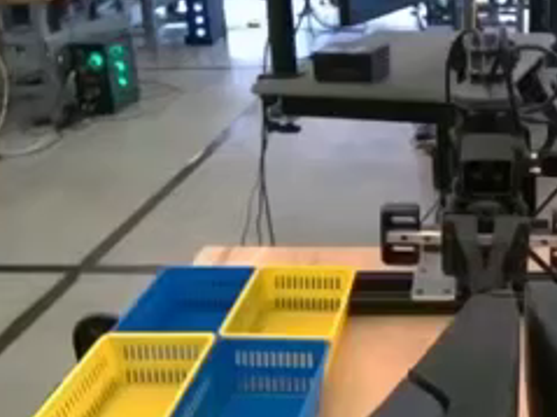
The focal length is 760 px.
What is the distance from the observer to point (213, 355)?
73.5cm

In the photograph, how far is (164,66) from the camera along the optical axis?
6040 mm

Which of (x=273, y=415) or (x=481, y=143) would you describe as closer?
(x=481, y=143)

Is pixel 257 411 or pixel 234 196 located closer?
pixel 257 411

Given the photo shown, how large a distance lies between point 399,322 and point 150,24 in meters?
5.371

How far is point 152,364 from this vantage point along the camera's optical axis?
0.775 m

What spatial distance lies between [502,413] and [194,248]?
3.044m

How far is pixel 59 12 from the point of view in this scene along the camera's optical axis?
514.4 cm

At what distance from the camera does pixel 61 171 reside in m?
4.116

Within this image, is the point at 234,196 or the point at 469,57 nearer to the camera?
the point at 469,57

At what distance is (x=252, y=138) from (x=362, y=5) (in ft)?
10.475

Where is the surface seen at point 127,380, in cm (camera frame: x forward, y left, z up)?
(78.5, 14.0, -16.6)

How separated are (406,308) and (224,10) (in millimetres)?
5386

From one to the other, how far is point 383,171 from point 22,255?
158.3cm

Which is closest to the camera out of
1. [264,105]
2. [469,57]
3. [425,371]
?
[425,371]

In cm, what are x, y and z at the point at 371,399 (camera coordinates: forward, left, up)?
(72.7, -9.1, -18.2)

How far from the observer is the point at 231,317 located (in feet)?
2.576

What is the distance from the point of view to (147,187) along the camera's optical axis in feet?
12.396

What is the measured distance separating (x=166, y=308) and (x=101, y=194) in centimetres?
291.7

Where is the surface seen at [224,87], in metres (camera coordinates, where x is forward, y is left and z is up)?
(5.461, 0.350, 0.853)

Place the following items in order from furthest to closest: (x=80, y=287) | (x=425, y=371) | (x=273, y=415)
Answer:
(x=80, y=287) > (x=273, y=415) > (x=425, y=371)

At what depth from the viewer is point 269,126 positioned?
1.474 m

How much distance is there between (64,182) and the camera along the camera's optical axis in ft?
12.986
